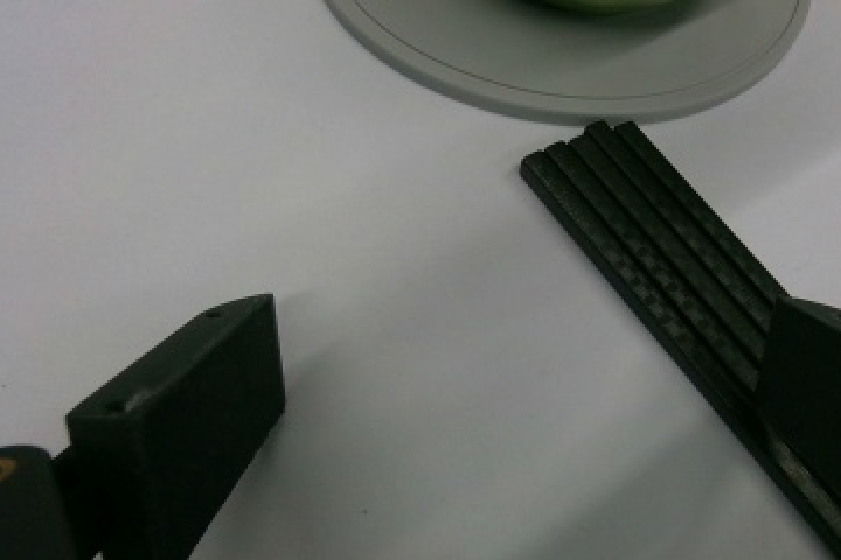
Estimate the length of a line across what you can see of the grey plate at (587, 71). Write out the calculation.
True span ≈ 10.9 cm
Opposite edges: (384, 61), (779, 61)
Span in the image = 779 − 384 = 395 px
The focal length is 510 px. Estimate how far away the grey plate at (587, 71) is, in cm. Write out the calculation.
Distance from the camera = focal length × true span / span in the image = 510 × 10.9 / 395 = 14.1 cm
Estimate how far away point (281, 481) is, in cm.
9.3
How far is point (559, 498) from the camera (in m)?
0.09
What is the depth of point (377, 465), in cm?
9.5
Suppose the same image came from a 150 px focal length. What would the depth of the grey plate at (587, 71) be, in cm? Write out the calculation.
Distance from the camera = focal length × true span / span in the image = 150 × 10.9 / 395 = 4.1 cm
